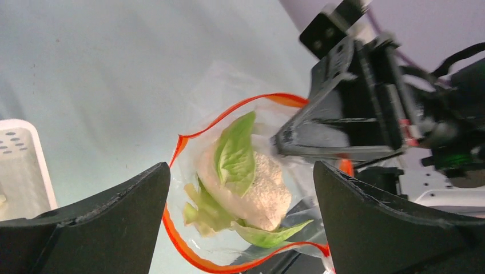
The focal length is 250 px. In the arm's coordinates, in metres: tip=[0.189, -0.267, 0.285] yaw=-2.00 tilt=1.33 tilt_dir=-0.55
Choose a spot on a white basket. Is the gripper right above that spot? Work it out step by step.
White basket: at (26, 186)
Spot straight below the gripper: (218, 182)
Error right in the image ≈ -0.170 m
Error up in the image ≈ 0.026 m
Image right, in the arm's axes = (cos(yaw), sin(yaw)) = (cos(-2.00), sin(-2.00)) = (-0.416, -0.909)
Image up, in the arm's axes = (-sin(yaw), cos(yaw)) = (0.909, -0.416)
Move = error right × image right + error up × image up = -0.170 × (-0.416, -0.909) + 0.026 × (0.909, -0.416) = (0.094, 0.144) m
New position = tip + move = (0.189, -0.267) + (0.094, 0.144) = (0.283, -0.123) m
Distance to move = √(0.094² + 0.144²) = 0.172 m
Lined up (within 0.02 m)? 0.172 ≥ 0.02, so no
